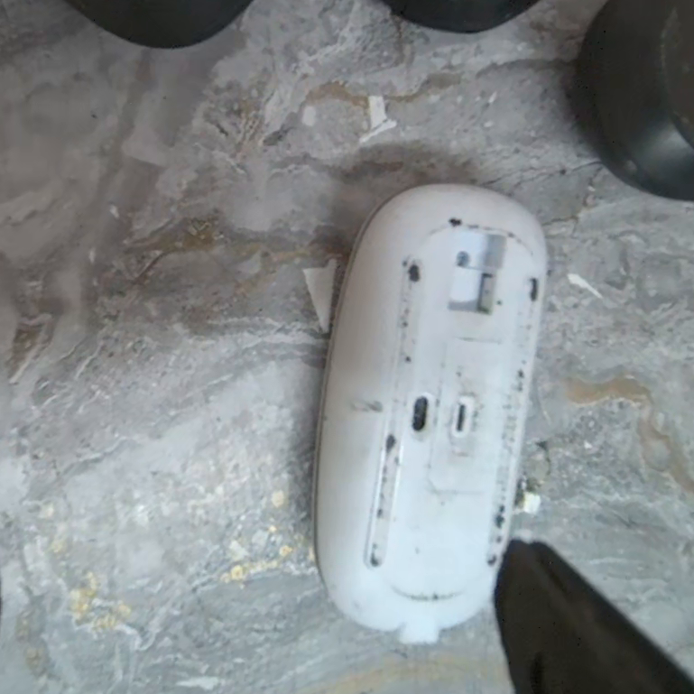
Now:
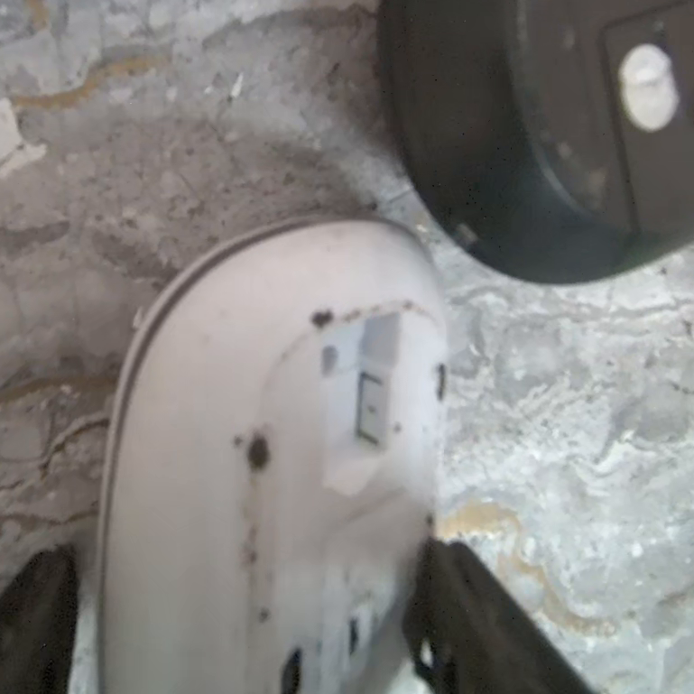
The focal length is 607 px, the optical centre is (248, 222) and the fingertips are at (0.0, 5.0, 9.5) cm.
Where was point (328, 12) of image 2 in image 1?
[541, 61]
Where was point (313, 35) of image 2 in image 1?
[533, 73]
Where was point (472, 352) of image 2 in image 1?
[621, 272]
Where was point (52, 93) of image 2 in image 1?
[402, 95]
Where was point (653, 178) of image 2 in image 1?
out of view
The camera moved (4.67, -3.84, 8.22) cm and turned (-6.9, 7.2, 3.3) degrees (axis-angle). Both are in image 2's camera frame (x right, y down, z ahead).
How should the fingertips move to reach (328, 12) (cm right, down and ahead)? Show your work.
In image 1: (541, 61)
Lens distortion: small
Corrected for the turn = (541, 61) rotated by (6.9, -7.2, -3.3) degrees = (450, -24)
Parallax in x = 450 - 328 = 122 px
Pixels from centre = 450 - 248 = 202 px
Depth = (focal length * move right - pixels from centre * move ahead) / parallax = (607 * 4.67 - 202 * 8.22) / 122 = (2834.69 - 1660.44) / 122 = 1174.25 / 122 = 9.6 cm
Right of the camera: about 1.3 cm
Down from the camera: about -3.1 cm
Offset = (right, down, depth) - fingertips = (1.3, -3.1, 9.6) - (0.0, 5.0, 9.5) = (1.3, -8.1, 0.1) cm
Is that point where the fingertips would close? no
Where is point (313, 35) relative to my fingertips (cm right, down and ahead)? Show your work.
In image 1: (533, 73)
Lens distortion: small
Corrected for the turn = (533, 73) rotated by (6.9, -7.2, -3.3) degrees = (443, -12)
Parallax in x = 443 - 313 = 130 px
Pixels from centre = 443 - 248 = 195 px
Depth = (focal length * move right - pixels from centre * move ahead) / parallax = (607 * 4.67 - 195 * 8.22) / 130 = (2834.69 - 1602.9) / 130 = 1231.79 / 130 = 9.5 cm
Right of the camera: about 1.0 cm
Down from the camera: about -2.7 cm
Offset = (right, down, depth) - fingertips = (1.0, -2.7, 9.5) - (0.0, 5.0, 9.5) = (1.0, -7.7, 0.0) cm
Is that point where the fingertips would close? no
